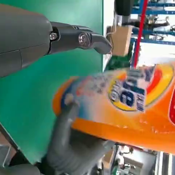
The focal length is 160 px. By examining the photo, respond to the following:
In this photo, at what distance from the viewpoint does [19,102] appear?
16.26 inches

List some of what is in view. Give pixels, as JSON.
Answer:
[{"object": "labelled bottle", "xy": [149, 105]}]

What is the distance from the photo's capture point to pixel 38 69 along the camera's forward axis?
0.46 meters

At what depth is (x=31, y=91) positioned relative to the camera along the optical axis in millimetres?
455

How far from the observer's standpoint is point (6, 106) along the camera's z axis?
1.210 feet

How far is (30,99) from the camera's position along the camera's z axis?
1.493 feet

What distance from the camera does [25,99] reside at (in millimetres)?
435

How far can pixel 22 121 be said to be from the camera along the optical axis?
44.1 centimetres
